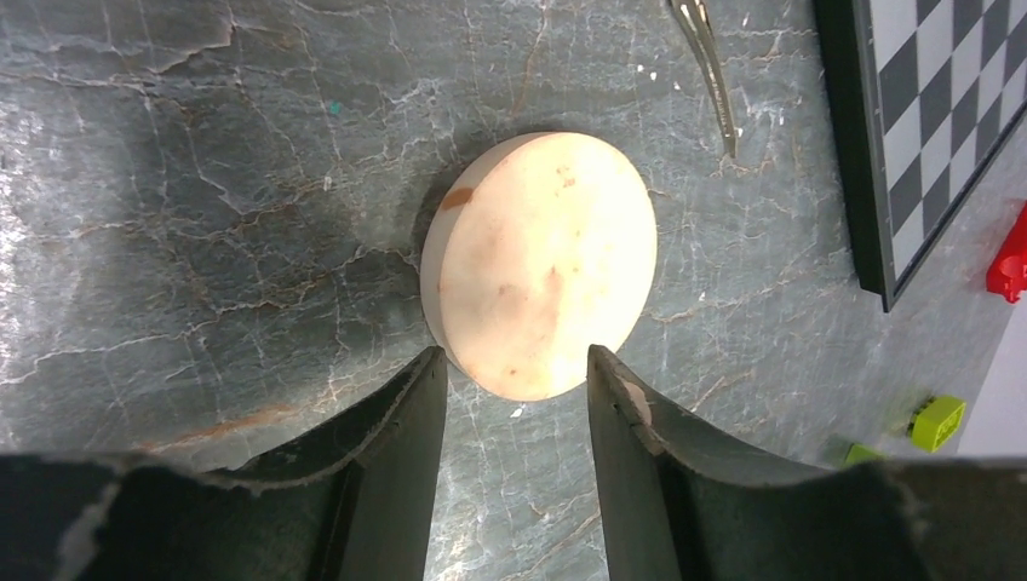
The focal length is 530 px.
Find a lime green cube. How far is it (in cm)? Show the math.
Pixel: (939, 416)
Edge pixels: (923, 407), (951, 435)
Apparent span = sqrt((951 - 923)^2 + (435 - 407)^2) = 40 px
Actual span: about 3.8 cm
Distance = focal length * actual span / apparent span = 530 * 3.8 / 40 = 50.4 cm
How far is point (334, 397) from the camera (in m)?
0.152
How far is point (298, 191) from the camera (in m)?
0.131
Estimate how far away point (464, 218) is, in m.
0.145
